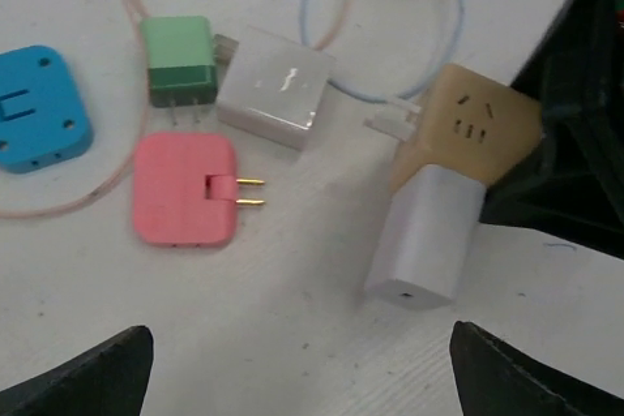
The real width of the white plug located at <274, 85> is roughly 5.6 cm.
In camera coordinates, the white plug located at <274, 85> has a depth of 29.0 cm.
